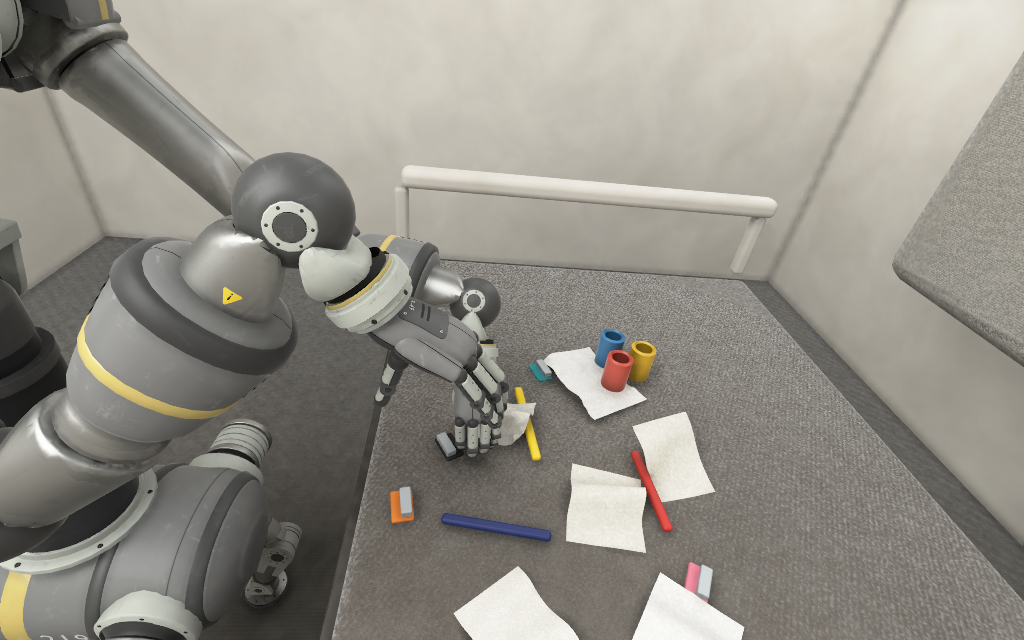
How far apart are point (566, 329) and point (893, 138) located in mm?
2102

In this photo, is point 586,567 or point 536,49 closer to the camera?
point 586,567

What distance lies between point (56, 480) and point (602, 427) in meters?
0.639

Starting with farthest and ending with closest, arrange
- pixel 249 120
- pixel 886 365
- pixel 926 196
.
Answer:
pixel 249 120 > pixel 886 365 > pixel 926 196

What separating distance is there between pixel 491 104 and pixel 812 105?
1564 millimetres

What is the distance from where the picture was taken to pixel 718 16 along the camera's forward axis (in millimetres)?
2103

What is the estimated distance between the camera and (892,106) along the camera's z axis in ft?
6.993

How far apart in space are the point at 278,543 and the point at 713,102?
8.119 ft

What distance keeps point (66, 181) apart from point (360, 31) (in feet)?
5.098

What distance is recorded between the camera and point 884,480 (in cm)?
74.5

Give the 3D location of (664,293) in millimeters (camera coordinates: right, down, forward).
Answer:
(364, -63, 1148)

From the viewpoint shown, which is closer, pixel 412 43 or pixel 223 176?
pixel 223 176

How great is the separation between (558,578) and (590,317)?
567 mm

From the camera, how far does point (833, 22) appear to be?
2.144 m

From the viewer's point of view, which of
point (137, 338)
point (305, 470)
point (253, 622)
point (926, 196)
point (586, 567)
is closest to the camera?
point (137, 338)

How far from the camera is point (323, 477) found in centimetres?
148.7

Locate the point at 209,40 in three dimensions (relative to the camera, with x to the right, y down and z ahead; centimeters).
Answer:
(-128.1, -118.4, 203.9)

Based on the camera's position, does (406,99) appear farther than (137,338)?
Yes

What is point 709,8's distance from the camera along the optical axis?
2083 millimetres

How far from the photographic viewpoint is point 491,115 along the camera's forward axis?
7.485 ft

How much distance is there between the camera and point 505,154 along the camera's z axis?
2391 mm

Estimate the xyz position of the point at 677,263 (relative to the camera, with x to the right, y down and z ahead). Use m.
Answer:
(0.969, -0.331, 2.817)

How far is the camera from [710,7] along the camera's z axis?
2081 mm
